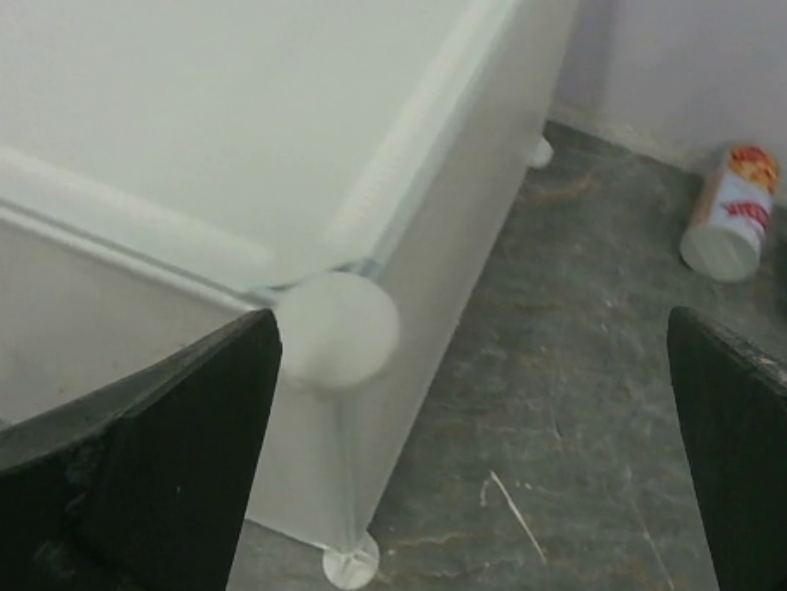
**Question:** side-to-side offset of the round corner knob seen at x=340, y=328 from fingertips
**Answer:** 3.5 centimeters to the left.

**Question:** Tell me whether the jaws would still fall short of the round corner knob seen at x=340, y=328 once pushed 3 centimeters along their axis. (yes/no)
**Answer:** No.

